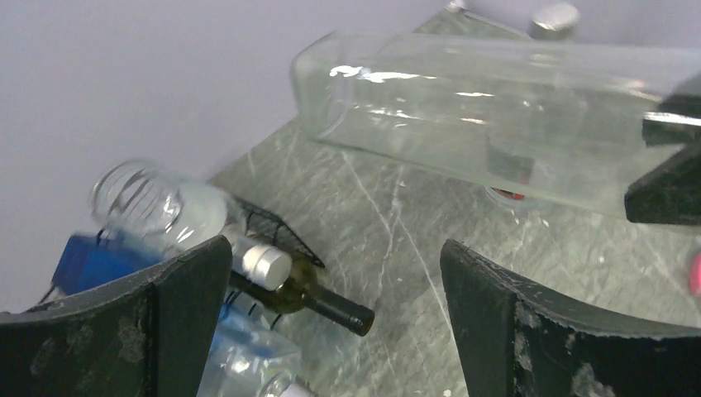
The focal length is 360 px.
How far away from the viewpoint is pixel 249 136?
2.037ft

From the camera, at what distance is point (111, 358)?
0.237 ft

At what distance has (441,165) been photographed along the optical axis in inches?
6.68

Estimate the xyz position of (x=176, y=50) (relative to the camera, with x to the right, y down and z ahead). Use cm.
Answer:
(-23.4, -20.2, 47.7)

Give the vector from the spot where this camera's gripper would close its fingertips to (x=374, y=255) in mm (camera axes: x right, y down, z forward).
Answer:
(39, 54, 314)

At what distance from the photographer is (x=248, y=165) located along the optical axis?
614 mm

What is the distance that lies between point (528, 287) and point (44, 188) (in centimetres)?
60.4

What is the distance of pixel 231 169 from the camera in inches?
24.37

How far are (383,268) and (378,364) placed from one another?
0.112m

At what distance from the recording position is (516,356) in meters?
0.084

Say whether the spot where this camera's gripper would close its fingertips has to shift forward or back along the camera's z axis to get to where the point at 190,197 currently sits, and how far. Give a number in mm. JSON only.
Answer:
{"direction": "forward", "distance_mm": 209}

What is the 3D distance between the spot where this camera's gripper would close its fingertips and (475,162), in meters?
0.069

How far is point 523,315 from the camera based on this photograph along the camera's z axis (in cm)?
8.0

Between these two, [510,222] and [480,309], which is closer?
[480,309]

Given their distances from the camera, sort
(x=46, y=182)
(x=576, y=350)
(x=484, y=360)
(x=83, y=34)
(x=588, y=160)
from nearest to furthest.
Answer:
(x=576, y=350), (x=484, y=360), (x=588, y=160), (x=83, y=34), (x=46, y=182)

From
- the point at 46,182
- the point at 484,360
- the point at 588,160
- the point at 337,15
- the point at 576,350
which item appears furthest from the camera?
the point at 337,15

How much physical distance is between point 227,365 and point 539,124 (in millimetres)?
251

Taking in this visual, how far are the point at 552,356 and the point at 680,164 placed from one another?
3.36 inches

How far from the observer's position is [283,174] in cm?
58.1

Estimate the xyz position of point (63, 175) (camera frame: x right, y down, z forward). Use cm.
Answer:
(-39.3, -3.4, 48.4)

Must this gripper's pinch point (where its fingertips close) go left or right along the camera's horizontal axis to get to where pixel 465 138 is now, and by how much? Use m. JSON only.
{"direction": "right", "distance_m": 0.056}

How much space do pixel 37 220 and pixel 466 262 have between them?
0.610 meters

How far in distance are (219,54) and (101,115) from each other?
178 millimetres

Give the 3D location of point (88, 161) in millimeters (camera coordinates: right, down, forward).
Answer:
(-364, -55, 493)

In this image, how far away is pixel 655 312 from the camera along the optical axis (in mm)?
351

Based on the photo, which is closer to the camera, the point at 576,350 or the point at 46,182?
the point at 576,350
